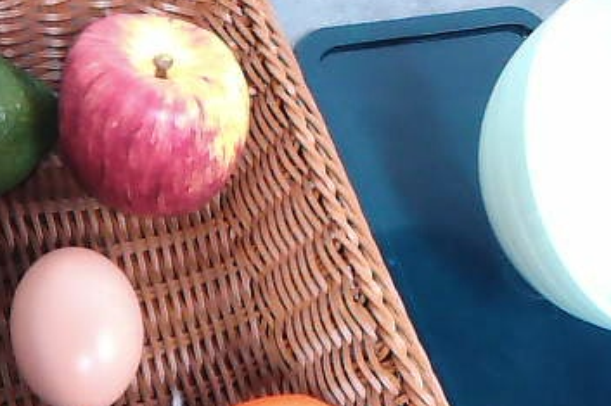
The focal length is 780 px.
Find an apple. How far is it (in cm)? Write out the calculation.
Location: (153, 95)
Edge pixels: (154, 16), (154, 215)
Span in pixels = 215 − 16 = 199 px
Actual span ≈ 7.5 cm
Depth = focal length × actual span ÷ span in pixels = 780 × 7.5 ÷ 199 = 29.4 cm
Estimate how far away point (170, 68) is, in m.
0.285
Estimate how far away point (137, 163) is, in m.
0.281
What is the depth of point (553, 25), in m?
0.293
